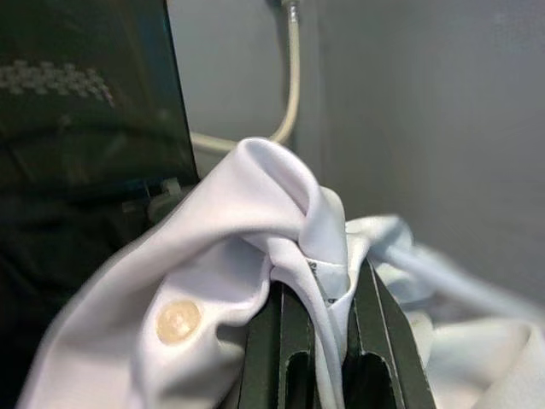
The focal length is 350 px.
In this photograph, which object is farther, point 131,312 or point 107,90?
point 107,90

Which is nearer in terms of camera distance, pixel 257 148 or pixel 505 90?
pixel 257 148

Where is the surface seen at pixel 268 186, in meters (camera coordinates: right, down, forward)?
(-0.001, -0.004, 0.083)

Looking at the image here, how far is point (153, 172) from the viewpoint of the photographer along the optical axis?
0.410 meters

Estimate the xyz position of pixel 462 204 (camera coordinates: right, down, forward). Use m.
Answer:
(0.309, 0.000, 0.562)

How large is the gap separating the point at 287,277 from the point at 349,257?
1.8 cm

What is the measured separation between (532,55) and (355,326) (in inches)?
21.58

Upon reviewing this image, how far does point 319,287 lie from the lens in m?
0.074

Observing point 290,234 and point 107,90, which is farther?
point 107,90

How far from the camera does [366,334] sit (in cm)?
6.7

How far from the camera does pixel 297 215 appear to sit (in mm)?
80

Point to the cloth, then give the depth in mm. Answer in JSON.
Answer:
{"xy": [256, 247], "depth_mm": 80}

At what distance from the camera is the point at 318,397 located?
0.220 feet

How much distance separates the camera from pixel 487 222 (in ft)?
1.759

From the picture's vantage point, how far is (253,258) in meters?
0.082

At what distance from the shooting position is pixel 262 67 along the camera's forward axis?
0.656 meters

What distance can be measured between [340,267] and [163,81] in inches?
14.72
